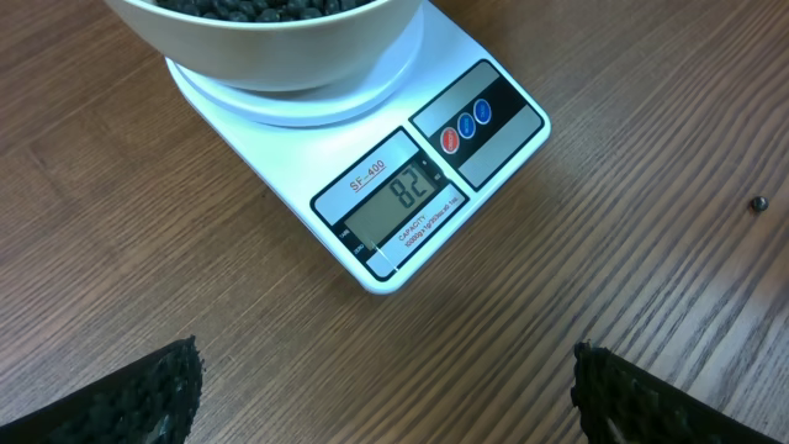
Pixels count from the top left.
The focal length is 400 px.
1. What's the forward offset of the bowl at <285, 56> from the fingertips along the tool axis?
A) 44 mm
B) 90 mm
B) 90 mm
2. hand lined up w/ the scale at <493, 117> to within 40 mm?
A) No
B) Yes
A) No
3. Looking at the gripper, is the bowl at <285, 56> off to its left or its right?
A) left
B) right
A) left
